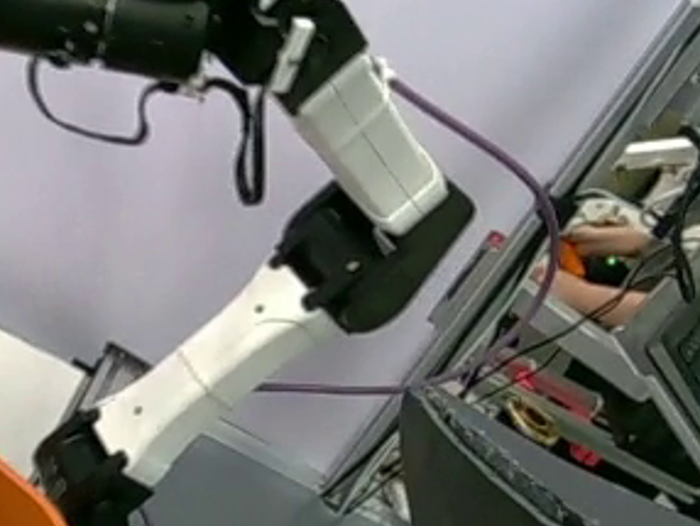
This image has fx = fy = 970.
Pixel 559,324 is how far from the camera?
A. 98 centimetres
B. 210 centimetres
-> A
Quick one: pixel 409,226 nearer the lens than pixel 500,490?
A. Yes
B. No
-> B
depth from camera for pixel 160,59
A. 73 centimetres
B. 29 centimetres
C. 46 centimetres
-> C
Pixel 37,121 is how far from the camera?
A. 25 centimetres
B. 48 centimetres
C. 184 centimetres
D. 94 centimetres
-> D
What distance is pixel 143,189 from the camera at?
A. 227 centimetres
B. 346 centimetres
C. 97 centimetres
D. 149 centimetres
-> C
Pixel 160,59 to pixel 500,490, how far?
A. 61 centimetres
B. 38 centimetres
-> B
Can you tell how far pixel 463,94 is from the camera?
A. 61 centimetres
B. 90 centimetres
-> B
